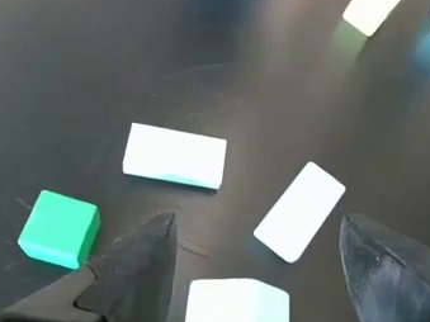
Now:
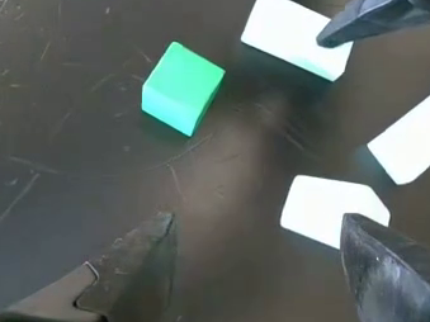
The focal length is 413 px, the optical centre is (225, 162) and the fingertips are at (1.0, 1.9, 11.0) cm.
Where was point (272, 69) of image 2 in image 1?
[153, 190]
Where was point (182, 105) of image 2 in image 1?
[58, 250]
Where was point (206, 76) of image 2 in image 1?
[79, 215]
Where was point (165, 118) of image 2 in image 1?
[51, 259]
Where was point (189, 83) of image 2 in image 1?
[63, 225]
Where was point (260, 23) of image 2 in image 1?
[137, 152]
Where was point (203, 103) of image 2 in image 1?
[80, 243]
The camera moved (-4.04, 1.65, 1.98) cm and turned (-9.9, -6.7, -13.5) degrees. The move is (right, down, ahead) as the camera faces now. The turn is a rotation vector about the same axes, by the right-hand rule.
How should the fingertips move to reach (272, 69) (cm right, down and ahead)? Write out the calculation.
Match in image 1: (153, 190)
Lens distortion: small
Corrected for the turn = (153, 190) rotated by (9.9, 6.7, 13.5) degrees = (205, 107)
Disparity in x = 205 − 272 = -67 px
Pixels from centre = 205 − 225 = -20 px
Depth = (focal length × move right − pixels from centre × move ahead) / disparity = (413 × (-4.04) − (-20) × 1.98) / (-67) = (-1668.52 − (-39.6)) / (-67) = -1628.92 / (-67) = 24.3 cm
Right of the camera = (x − centre x) × depth / focal length = (272 − 225) × 24.3 / 413 = 2.8 cm
Down from the camera = (y − centre y) × depth / focal length = (69 − 162) × 24.3 / 413 = -5.5 cm
From the fingertips = (right, down, depth) − fingertips = (2.8, -5.5, 24.3) − (1.0, 1.9, 11.0) = (1.8, -7.4, 13.3) cm
Would closing now pinch that exact spot? no
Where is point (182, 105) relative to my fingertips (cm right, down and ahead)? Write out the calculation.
Match in image 1: (58, 250)
Lens distortion: small
Corrected for the turn = (58, 250) rotated by (9.9, 6.7, 13.5) degrees = (107, 142)
Disparity in x = 107 − 182 = -75 px
Pixels from centre = 107 − 225 = -118 px
Depth = (focal length × move right − pixels from centre × move ahead) / disparity = (413 × (-4.04) − (-118) × 1.98) / (-75) = (-1668.52 − (-233.64)) / (-75) = -1434.88 / (-75) = 19.1 cm
Right of the camera = (x − centre x) × depth / focal length = (182 − 225) × 19.1 / 413 = -2.0 cm
Down from the camera = (y − centre y) × depth / focal length = (105 − 162) × 19.1 / 413 = -2.6 cm
From the fingertips = (right, down, depth) − fingertips = (-2.0, -2.6, 19.1) − (1.0, 1.9, 11.0) = (-3.0, -4.5, 8.1) cm
Would closing now pinch that exact spot? no
